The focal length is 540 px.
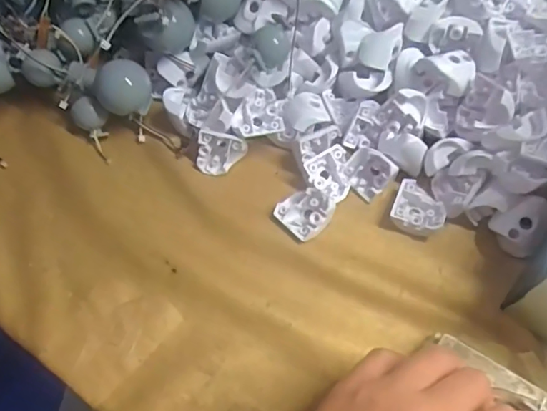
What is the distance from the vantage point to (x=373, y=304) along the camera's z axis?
0.328 m

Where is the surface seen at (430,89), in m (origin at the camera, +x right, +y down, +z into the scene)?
(0.102, -0.076, 0.352)

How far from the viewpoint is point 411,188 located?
1.152ft

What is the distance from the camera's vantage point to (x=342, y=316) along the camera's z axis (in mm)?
326

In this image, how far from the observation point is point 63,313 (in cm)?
34.1

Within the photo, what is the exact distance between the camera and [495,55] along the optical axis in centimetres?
33.9

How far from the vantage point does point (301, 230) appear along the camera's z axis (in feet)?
1.135

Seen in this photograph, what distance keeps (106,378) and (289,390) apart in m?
0.109

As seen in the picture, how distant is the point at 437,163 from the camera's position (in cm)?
34.4

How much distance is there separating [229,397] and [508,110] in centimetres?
23.4

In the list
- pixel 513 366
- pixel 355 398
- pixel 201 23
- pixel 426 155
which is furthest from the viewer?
pixel 201 23

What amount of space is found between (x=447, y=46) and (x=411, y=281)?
0.158 m

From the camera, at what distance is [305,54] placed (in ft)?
1.244

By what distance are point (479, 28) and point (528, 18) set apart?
33mm

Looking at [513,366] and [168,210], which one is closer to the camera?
[513,366]

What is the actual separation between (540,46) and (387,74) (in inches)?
3.68

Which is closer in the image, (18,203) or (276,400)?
(276,400)

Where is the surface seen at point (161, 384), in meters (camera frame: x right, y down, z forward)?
(-0.065, 0.104, 0.317)

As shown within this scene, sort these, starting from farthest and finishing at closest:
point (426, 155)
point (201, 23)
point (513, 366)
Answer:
point (201, 23)
point (426, 155)
point (513, 366)

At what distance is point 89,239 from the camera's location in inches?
14.20

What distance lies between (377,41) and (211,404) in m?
0.253

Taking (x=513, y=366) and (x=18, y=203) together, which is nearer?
(x=513, y=366)

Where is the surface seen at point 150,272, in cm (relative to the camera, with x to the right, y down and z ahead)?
(-7.8, 4.2, 34.6)
